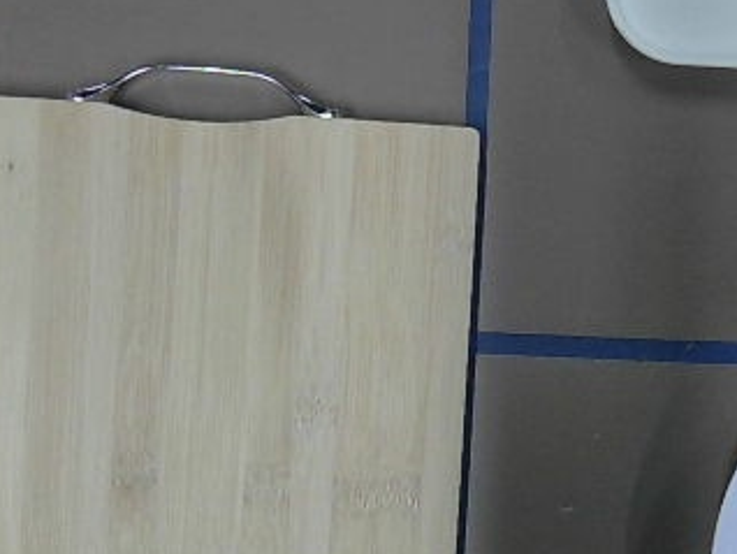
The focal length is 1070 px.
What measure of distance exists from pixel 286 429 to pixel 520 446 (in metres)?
0.105

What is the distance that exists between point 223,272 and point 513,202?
0.131 m

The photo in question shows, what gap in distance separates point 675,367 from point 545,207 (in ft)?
0.308

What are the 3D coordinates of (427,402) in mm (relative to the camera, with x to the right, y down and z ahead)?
(26, 56, 479)

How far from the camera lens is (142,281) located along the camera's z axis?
486 mm

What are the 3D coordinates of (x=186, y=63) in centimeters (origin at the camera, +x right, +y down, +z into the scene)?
(-7.9, -9.3, 48.5)

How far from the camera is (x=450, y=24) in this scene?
0.475 m

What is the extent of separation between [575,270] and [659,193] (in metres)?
0.051

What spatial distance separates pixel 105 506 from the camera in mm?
491

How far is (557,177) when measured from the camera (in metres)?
0.474

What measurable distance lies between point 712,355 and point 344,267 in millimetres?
171

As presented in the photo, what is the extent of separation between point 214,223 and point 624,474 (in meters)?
0.215

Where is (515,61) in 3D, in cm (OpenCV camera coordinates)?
(6.5, -9.6, 47.3)

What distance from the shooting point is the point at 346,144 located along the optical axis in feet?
1.565

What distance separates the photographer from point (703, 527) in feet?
1.565

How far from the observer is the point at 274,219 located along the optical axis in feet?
1.578

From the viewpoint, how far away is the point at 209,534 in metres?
0.488

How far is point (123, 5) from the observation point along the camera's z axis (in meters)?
0.486
